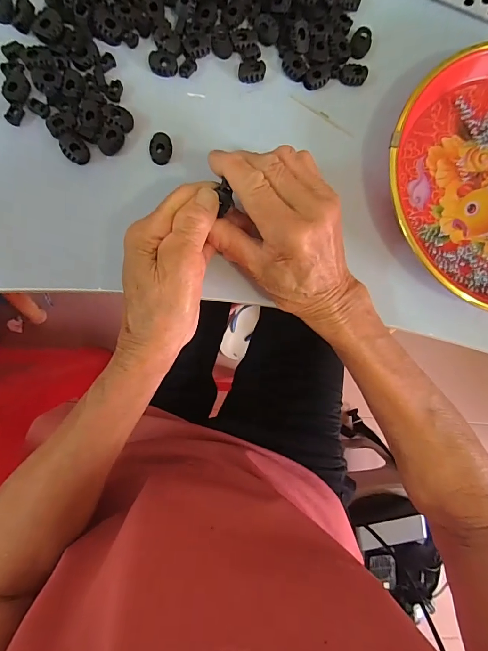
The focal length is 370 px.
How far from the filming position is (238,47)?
29.6 cm

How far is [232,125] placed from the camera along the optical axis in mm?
302

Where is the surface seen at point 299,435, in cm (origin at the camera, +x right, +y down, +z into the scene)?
(6.9, 13.7, 45.8)

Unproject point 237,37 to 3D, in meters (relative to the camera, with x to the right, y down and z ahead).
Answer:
(-0.005, -0.228, 0.293)

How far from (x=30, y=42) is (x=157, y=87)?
9.5cm

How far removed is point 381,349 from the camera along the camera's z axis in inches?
10.84

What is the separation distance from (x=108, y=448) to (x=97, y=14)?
0.315 meters

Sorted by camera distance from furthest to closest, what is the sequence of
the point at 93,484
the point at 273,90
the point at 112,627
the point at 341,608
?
1. the point at 273,90
2. the point at 93,484
3. the point at 341,608
4. the point at 112,627

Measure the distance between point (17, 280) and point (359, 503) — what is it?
2.558 feet

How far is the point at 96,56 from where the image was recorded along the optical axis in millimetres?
280

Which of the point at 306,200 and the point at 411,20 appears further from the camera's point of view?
the point at 411,20

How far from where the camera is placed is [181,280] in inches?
8.75

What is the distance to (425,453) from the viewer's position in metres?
0.278

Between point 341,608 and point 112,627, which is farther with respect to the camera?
point 341,608

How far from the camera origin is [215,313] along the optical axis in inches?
19.58

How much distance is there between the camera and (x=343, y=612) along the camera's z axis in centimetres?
21.5

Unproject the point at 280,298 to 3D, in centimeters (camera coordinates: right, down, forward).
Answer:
(2.6, -1.9, 26.3)

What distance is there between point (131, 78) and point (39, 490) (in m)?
0.308

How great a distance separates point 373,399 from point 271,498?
13.0cm

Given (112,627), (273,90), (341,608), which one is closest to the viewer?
(112,627)

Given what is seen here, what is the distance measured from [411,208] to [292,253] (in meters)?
0.148

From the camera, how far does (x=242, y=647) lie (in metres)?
0.182

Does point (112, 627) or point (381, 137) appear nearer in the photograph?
point (112, 627)
